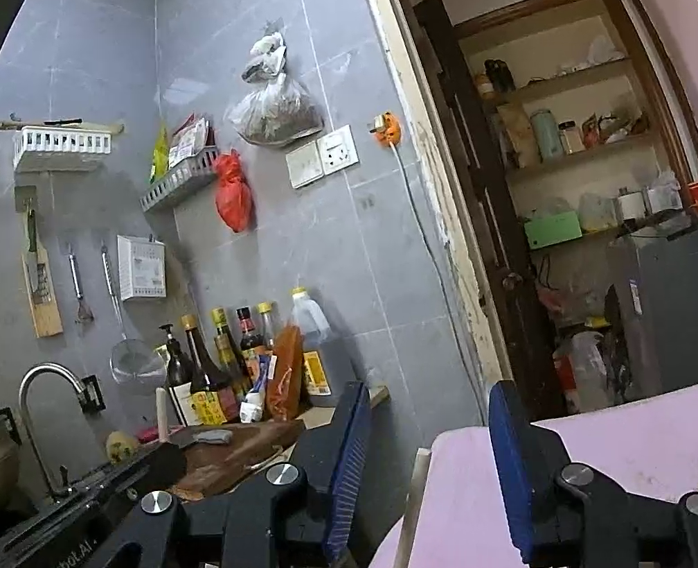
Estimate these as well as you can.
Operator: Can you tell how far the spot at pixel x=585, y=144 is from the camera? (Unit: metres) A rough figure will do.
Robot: around 1.69 m
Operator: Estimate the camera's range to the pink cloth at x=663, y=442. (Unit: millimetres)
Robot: around 316 mm
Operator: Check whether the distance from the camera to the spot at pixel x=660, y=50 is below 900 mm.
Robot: no
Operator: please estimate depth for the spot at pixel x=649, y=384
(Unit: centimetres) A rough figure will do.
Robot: around 105 cm
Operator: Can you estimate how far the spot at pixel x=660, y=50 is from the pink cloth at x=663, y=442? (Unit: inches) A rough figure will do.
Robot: around 71 in
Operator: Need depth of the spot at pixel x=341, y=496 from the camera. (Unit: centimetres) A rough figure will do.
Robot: around 8 cm
